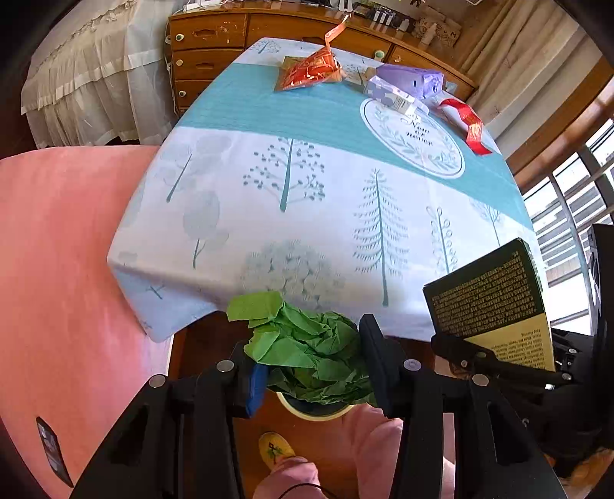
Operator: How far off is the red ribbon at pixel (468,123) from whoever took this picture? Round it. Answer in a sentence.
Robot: From the look of it, the red ribbon at pixel (468,123) is 14 in from the camera.
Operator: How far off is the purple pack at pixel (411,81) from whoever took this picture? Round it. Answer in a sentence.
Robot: From the look of it, the purple pack at pixel (411,81) is 12 in from the camera.
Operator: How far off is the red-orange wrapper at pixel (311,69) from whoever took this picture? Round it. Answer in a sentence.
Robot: From the look of it, the red-orange wrapper at pixel (311,69) is 11 in from the camera.
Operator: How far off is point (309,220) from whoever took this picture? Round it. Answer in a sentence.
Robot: From the look of it, point (309,220) is 8 in from the camera.
